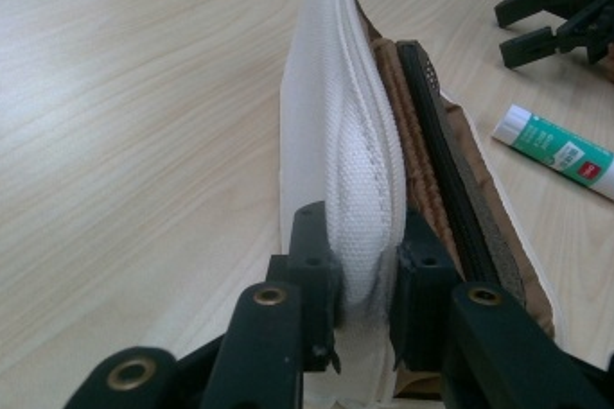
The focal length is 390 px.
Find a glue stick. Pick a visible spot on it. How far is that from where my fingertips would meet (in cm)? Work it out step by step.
Where the fingertips would meet: at (351, 235), depth ≈ 11.4 cm
Glue stick: at (557, 147), depth ≈ 25.2 cm
Ahead = object depth − fingertip depth = 25.2 − 11.4 = 13.8 cm
Right of the fingertips ≈ 14.6 cm
Down from the fingertips ≈ -4.8 cm
Distance = √(ahead² + right² + down²) = √(13.8² + 14.6² + (-4.8)²) = 20.7 cm
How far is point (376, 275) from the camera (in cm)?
9.0
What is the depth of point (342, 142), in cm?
9.7
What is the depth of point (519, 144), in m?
0.262
